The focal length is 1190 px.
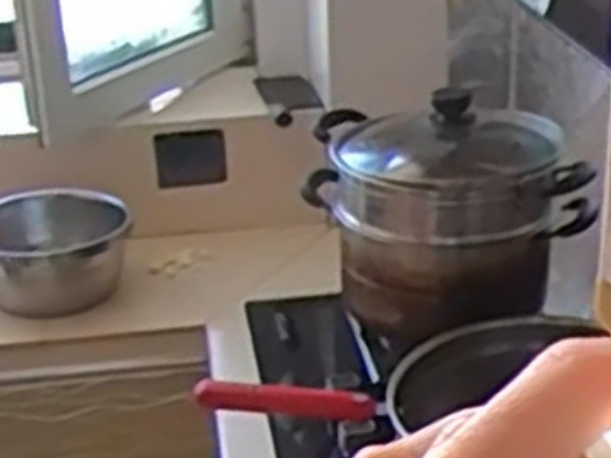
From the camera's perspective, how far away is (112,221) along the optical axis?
183.5 centimetres

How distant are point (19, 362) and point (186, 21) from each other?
0.733 metres

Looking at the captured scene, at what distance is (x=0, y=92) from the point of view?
2175 mm

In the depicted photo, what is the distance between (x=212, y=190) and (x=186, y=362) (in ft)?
1.159

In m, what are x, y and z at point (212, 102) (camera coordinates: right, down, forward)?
(-0.165, -0.225, 2.120)

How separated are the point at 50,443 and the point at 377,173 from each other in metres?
0.720

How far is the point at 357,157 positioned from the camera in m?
1.515

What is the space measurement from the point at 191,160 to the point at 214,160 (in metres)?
0.039

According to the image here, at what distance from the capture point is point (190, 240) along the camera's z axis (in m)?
2.000

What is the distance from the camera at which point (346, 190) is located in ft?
5.023

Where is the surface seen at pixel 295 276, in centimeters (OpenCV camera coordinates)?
(-1.7, 7.7, 193.9)

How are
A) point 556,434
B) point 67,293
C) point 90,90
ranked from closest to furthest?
point 556,434
point 67,293
point 90,90

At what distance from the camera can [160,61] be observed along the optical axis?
2093 millimetres

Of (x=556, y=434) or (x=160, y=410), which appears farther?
(x=160, y=410)

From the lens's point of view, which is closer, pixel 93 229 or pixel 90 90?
pixel 93 229

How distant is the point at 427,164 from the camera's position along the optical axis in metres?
1.491

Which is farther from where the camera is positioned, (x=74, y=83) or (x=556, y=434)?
(x=74, y=83)

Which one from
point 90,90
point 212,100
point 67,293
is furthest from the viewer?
point 212,100

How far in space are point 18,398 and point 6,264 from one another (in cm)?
21.4

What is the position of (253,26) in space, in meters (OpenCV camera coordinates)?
(-0.094, -0.371, 2.182)

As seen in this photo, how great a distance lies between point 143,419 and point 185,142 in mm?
479

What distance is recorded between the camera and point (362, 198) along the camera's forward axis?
152.7 centimetres

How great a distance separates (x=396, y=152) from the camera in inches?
59.67
